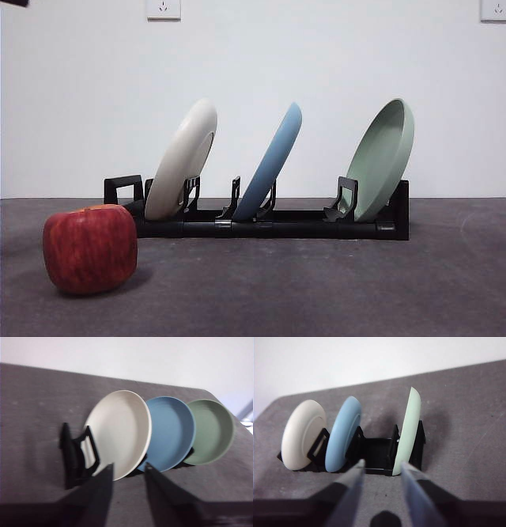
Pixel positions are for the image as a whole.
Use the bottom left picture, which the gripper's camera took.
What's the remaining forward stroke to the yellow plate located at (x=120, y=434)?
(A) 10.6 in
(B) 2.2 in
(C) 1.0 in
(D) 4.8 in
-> (A)
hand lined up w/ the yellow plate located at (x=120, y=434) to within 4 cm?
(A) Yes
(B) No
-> (B)
